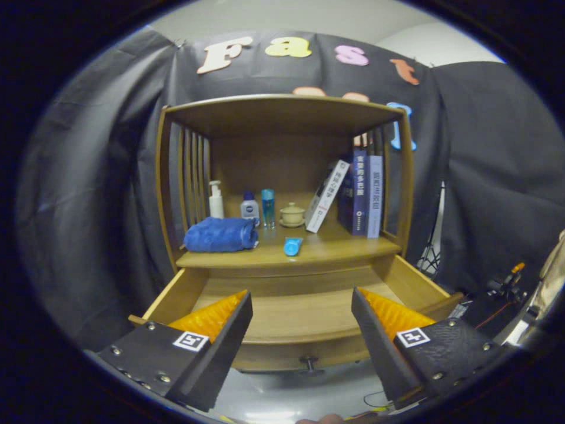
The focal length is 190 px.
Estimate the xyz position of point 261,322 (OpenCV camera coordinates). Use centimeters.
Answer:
(-5.0, 26.1, 33.8)

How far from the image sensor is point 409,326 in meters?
0.069

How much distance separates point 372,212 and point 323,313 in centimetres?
31.1

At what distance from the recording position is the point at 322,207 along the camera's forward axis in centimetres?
53.4

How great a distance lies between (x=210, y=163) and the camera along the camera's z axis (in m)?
0.613

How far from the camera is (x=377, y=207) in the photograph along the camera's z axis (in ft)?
1.498

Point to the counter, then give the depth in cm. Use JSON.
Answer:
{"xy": [327, 249], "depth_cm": 43.1}

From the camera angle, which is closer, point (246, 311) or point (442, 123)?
point (246, 311)

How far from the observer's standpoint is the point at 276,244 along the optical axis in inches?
18.60

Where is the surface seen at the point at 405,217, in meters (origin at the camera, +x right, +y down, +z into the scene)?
(0.277, 0.010, 0.374)

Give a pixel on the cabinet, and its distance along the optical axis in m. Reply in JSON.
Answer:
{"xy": [280, 176], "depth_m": 0.663}

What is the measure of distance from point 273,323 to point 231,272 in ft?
0.737

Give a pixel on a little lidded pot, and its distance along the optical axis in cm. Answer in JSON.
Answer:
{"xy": [292, 215], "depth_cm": 59.4}

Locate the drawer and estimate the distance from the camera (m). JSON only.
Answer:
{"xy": [299, 305], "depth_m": 0.391}

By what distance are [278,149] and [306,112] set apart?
0.231 m

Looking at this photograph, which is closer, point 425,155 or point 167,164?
point 167,164

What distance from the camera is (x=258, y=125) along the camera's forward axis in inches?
20.22

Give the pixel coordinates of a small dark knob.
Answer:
[309,363]

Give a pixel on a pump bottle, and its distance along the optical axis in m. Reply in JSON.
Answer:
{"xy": [216, 199], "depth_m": 0.575}

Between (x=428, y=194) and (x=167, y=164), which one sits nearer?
(x=167, y=164)

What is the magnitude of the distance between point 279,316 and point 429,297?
31.5 centimetres

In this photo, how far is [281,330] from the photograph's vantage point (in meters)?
0.312

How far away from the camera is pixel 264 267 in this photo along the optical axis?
378 millimetres
